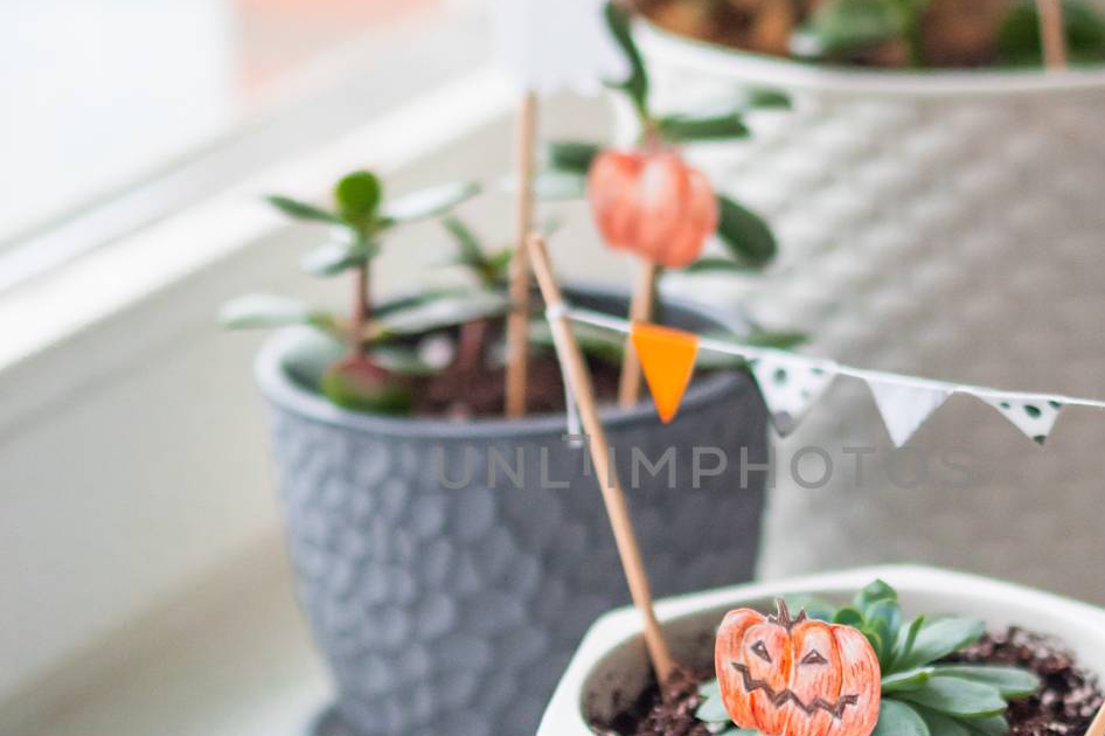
(1) Distance of the wooden skewer stick near x=600, y=458 from the lens? In centimetres, please. Number only.
Solution: 65.0
(2) Teleop here, how wide is the wooden skewer stick near x=600, y=458 so I can set the jaws? In centimetres, please. Number only.
Solution: 0.3
(3) distance camera the white string of bunting near x=905, y=393
In centimetres, please. Number only.
Solution: 63.6
(4) Please tell me the depth of the large gray flower pot near x=1033, y=292 as seen from the camera. In centimetres, please. Number only.
Solution: 76.0
